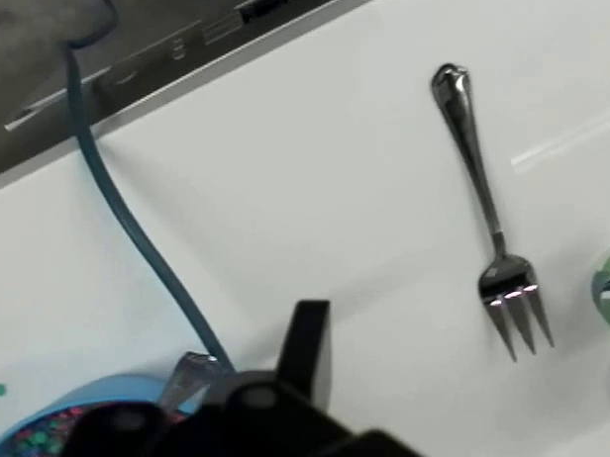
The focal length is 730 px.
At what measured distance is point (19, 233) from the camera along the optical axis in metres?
0.457

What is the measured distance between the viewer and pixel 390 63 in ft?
1.478

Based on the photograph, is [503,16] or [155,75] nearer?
[503,16]

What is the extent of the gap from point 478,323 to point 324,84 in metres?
0.214

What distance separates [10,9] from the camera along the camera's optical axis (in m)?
1.305

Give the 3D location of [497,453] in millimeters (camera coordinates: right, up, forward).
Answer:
(160, -188, 584)

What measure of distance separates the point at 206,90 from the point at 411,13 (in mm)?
131

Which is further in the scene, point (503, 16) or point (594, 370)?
point (594, 370)

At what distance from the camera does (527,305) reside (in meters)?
0.535

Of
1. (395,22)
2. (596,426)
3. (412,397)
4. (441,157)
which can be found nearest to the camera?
(395,22)

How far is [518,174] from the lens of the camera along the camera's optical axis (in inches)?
19.38

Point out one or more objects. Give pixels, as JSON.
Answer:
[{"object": "dark teal cable", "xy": [147, 245]}]

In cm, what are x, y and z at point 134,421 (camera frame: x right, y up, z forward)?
(-2.5, -2.8, 10.8)

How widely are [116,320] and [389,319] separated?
0.604 ft

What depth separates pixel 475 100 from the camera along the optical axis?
467 millimetres

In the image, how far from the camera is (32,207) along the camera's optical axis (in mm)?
452

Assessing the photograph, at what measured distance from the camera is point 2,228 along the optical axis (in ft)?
1.492

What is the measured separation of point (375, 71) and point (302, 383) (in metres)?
0.352
